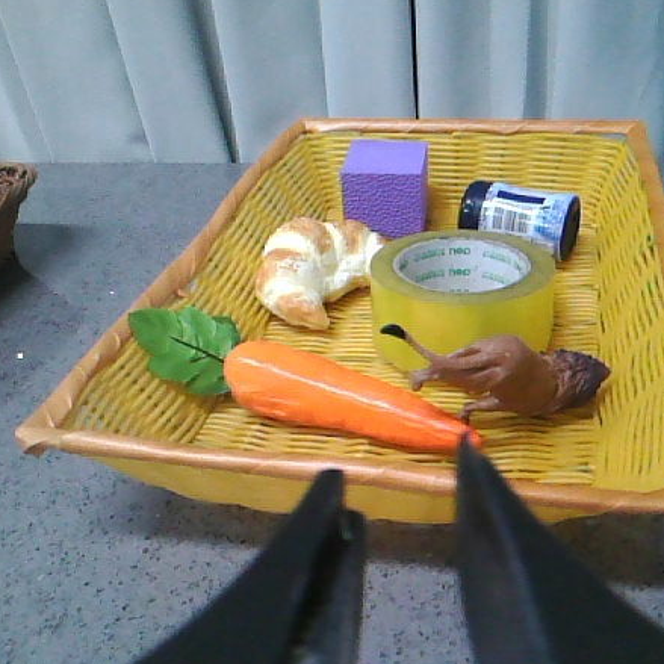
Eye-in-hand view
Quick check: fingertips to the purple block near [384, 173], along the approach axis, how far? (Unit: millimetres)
435
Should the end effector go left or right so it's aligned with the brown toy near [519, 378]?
right
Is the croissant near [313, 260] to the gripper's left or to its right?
left
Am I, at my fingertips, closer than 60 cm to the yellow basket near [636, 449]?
yes
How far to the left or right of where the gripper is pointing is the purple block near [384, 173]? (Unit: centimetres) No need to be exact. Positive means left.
1
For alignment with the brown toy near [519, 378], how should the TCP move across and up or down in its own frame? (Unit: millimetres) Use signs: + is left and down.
[-56, 81]
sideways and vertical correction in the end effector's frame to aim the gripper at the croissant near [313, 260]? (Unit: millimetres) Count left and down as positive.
[56, 66]
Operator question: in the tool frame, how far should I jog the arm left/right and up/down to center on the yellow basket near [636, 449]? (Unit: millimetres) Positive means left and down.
[-106, 104]
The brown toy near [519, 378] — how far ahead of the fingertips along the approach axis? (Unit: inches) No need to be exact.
9
